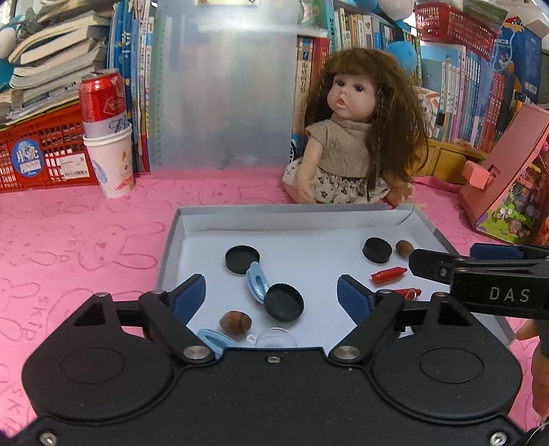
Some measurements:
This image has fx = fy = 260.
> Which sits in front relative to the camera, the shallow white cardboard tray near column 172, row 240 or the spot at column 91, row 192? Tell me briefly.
The closer one is the shallow white cardboard tray near column 172, row 240.
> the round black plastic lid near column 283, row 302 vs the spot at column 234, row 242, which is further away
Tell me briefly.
The spot at column 234, row 242 lies farther out.
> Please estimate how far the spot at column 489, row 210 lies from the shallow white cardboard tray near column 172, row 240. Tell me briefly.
Roughly 45.5 centimeters.
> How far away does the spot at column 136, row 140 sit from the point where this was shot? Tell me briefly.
Around 35.6 centimeters.
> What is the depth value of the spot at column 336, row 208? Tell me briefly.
Roughly 29.5 centimeters.
